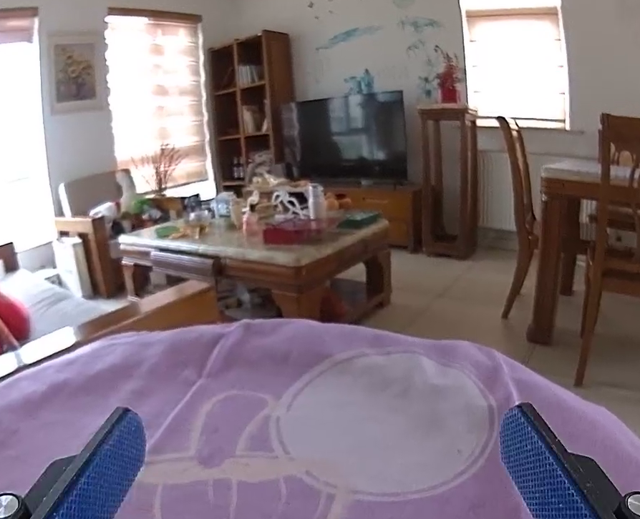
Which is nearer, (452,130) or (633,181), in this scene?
(633,181)

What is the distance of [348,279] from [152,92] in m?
2.70

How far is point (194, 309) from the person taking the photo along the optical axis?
103.1cm

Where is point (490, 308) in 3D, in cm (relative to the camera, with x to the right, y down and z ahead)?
(88.6, 24.4, 217.7)

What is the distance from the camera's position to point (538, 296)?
1732 mm

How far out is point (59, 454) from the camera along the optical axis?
0.841 feet

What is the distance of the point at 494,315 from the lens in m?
2.09

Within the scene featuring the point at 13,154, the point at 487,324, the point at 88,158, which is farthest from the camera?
the point at 88,158

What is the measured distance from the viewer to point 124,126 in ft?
11.44

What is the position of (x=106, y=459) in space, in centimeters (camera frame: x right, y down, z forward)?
(-4.7, 4.3, 8.1)

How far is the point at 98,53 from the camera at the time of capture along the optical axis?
3.16 m

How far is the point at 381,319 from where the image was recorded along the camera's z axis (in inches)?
84.20

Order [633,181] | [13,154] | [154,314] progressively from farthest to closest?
[13,154], [633,181], [154,314]

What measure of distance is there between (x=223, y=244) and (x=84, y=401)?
1725mm

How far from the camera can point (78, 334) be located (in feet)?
2.73

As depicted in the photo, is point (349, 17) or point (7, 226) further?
point (349, 17)

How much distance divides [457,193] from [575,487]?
331.3cm

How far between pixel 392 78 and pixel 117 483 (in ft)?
12.50

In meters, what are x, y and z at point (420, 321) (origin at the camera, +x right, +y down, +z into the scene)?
(0.486, 0.295, 2.093)

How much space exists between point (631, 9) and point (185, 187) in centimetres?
406.5

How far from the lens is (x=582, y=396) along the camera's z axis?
1.35 m

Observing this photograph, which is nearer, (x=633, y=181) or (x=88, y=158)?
(x=633, y=181)

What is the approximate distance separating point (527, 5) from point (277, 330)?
3479mm
